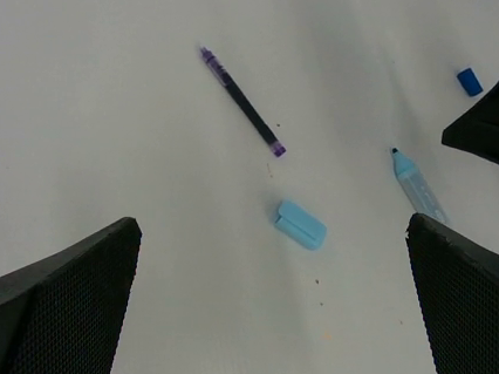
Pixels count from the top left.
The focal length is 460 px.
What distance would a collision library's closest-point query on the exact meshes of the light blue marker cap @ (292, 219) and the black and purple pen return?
~0.045 m
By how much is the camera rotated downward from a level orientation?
~61°
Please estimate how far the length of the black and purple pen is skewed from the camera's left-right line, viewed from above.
~50°
